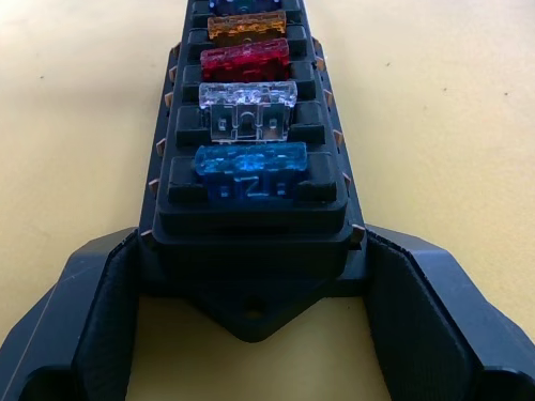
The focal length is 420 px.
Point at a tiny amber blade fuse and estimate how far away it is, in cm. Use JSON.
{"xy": [234, 30], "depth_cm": 12.1}
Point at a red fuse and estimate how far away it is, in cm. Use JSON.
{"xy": [258, 62], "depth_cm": 11.3}
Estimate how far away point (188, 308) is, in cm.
9.5
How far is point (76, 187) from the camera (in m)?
0.124
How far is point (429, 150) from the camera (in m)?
0.126
